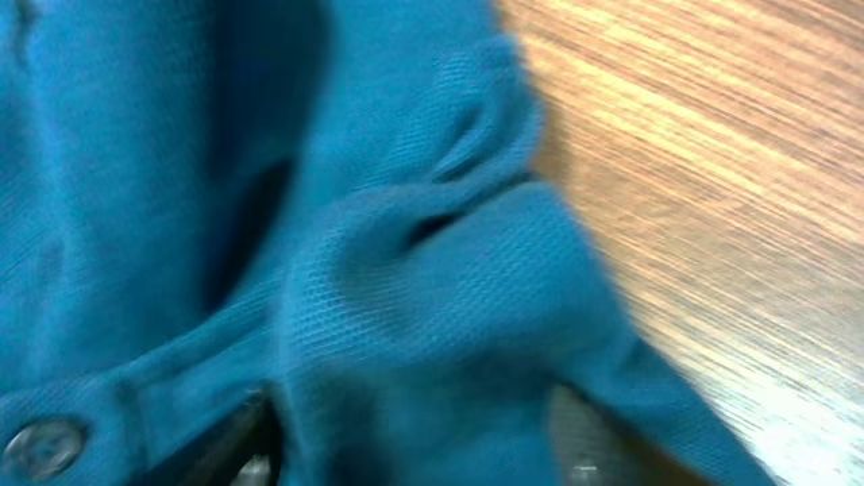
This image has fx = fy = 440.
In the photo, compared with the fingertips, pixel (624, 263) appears higher.
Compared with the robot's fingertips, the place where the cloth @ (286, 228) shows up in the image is higher.
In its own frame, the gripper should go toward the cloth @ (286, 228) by 0.033 meters left and 0.031 meters up.
